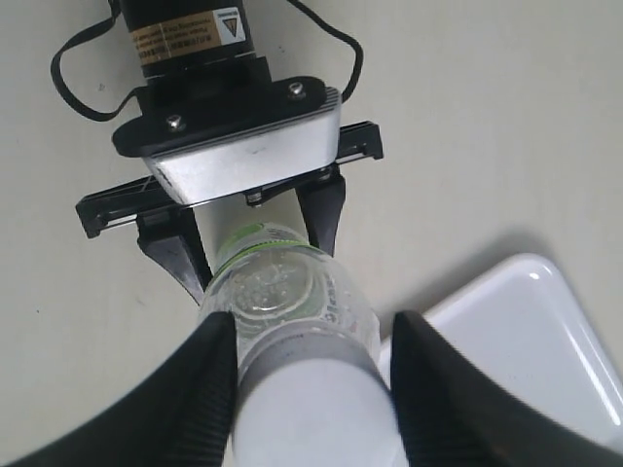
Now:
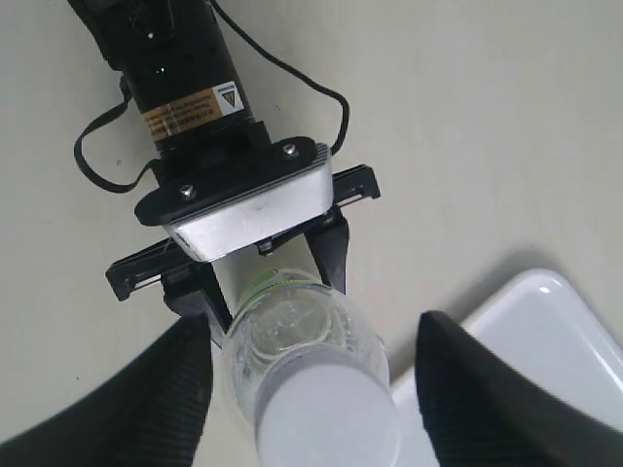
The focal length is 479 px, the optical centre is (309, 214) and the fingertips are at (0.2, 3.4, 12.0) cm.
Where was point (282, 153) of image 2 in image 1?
[287, 92]
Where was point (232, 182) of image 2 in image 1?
[227, 118]
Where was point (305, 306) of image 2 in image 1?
[293, 270]
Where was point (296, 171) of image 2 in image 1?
[301, 115]
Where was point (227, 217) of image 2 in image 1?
[217, 157]
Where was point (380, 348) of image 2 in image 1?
[372, 320]
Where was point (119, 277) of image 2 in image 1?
[90, 212]
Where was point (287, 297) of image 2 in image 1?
[276, 259]
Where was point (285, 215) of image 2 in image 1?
[283, 163]
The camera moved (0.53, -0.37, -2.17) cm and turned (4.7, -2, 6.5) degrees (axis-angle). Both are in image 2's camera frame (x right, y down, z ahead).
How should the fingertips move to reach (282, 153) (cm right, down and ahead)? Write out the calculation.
Match in image 1: (287, 92)
Lens distortion: small
Without the rotation = (287, 92) rotated by (-4.7, 2, -6.5) degrees = (293, 135)
Shift in y = 135 - 153 = -18 px
Pixels from centre = 135 - 214 = -79 px
Depth = (focal length * move down - pixels from centre * move ahead) / shift = (479 * (-0.37) - (-79) * (-2.17)) / (-18) = (-177.23 - 171.43) / (-18) = -348.66 / (-18) = 19.4 cm
Right of the camera = (x - centre x) * depth / focal length = (282 - 309) * 19.4 / 479 = -1.1 cm
Down from the camera = (y - centre y) * depth / focal length = (153 - 214) * 19.4 / 479 = -2.5 cm
From the fingertips = (right, down, depth) - fingertips = (-1.1, -2.5, 19.4) - (0.2, 3.4, 12.0) = (-1.3, -5.9, 7.4) cm
Between the fingers? no
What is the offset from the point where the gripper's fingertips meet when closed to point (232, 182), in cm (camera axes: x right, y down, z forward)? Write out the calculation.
Match in image 1: (227, 118)
Lens distortion: small
Without the rotation = (227, 118) rotated by (-4.7, 2, -6.5) degrees = (237, 167)
Shift in y = 167 - 182 = -15 px
Pixels from centre = 167 - 214 = -47 px
Depth = (focal length * move down - pixels from centre * move ahead) / shift = (479 * (-0.37) - (-47) * (-2.17)) / (-15) = (-177.23 - 101.99) / (-15) = -279.22 / (-15) = 18.6 cm
Right of the camera = (x - centre x) * depth / focal length = (232 - 309) * 18.6 / 479 = -3.0 cm
Down from the camera = (y - centre y) * depth / focal length = (182 - 214) * 18.6 / 479 = -1.2 cm
From the fingertips = (right, down, depth) - fingertips = (-3.0, -1.2, 18.6) - (0.2, 3.4, 12.0) = (-3.2, -4.6, 6.6) cm
Between the fingers? no
